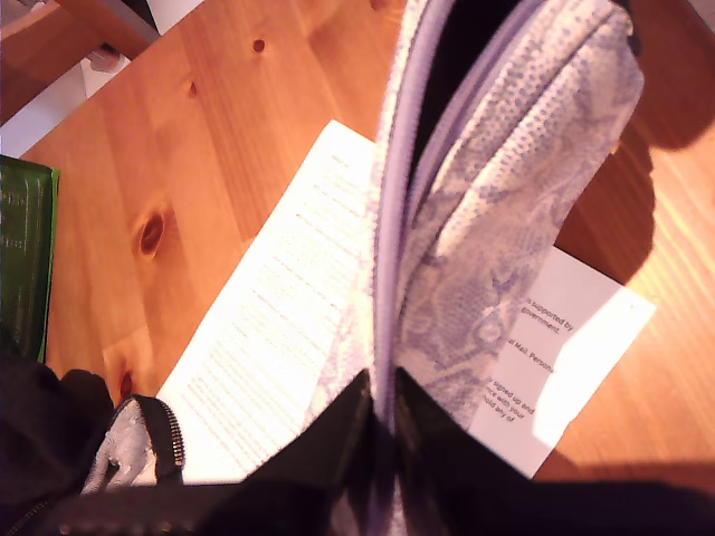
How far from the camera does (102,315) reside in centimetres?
38.1

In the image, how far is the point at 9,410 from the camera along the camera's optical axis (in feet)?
1.006

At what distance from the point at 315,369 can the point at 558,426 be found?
0.434 feet

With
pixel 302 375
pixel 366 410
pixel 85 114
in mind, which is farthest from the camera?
pixel 85 114

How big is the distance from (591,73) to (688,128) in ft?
0.492

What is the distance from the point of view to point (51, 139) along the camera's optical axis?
0.448m

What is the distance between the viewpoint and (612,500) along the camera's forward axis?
0.179 ft

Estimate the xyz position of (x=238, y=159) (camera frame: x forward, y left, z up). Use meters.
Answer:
(0.347, 0.087, 0.079)

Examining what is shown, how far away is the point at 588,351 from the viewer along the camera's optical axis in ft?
0.759

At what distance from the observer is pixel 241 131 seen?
350 millimetres

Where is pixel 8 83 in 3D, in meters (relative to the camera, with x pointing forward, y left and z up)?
(0.494, 0.350, 0.187)

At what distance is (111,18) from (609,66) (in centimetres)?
48.1

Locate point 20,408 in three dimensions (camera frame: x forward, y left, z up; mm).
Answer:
(305, 208, -81)

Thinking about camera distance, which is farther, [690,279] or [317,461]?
[690,279]

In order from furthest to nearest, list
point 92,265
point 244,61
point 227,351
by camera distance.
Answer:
1. point 92,265
2. point 244,61
3. point 227,351

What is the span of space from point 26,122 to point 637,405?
3.181 ft

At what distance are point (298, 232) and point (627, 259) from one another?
0.597ft

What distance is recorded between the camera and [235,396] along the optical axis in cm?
31.4

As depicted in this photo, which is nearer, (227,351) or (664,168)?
(664,168)

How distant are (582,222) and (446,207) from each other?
151mm

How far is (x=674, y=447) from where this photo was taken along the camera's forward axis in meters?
0.211

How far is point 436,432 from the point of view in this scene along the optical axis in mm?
95

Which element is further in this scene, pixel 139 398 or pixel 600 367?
pixel 139 398
